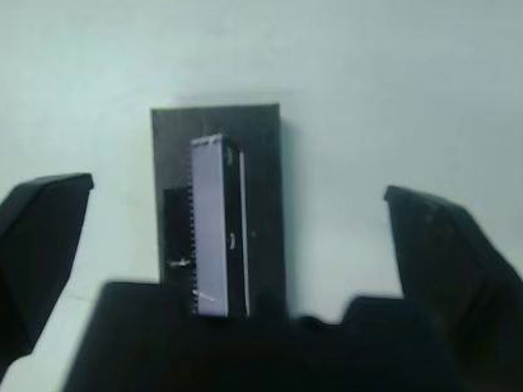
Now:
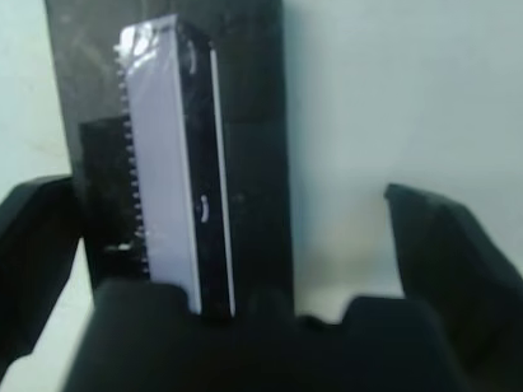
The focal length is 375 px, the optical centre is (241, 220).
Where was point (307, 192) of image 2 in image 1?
[297, 236]
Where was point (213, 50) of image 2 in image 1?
[241, 152]
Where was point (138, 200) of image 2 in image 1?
[193, 235]
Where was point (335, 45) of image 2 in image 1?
[314, 147]
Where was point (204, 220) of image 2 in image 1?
[232, 248]
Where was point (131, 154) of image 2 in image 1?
[191, 208]
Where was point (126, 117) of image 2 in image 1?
[190, 187]
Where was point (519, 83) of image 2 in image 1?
[432, 172]
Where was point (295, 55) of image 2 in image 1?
[290, 153]
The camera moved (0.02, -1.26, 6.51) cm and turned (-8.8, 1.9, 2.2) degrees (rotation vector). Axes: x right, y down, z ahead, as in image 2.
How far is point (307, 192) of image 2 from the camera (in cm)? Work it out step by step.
Same point in image 1: (297, 236)
Lens distortion: small
With the camera's turn undone = (297, 236) rotated by (8.8, -1.9, -2.2) degrees = (284, 176)
Shift in x = 284 - 307 = -23 px
Pixels from centre = 284 - 241 = 43 px
Depth = (focal length * move right - pixels from centre * move ahead) / shift = (375 * 0.02 - 43 * 6.51) / (-23) = (7.5 - 279.93) / (-23) = -272.43 / (-23) = 11.8 cm
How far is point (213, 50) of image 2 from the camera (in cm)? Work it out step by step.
Same point in image 1: (241, 152)
Lens distortion: small
With the camera's turn undone = (241, 152) rotated by (8.8, -1.9, -2.2) degrees = (224, 91)
Shift in y = 91 - 50 = 41 px
Pixels from centre = 91 - 220 = -129 px
Depth = (focal length * move down - pixels from centre * move ahead) / shift = (375 * (-1.26) - (-129) * 6.51) / 41 = (-472.5 - (-839.79)) / 41 = 367.29 / 41 = 9.0 cm
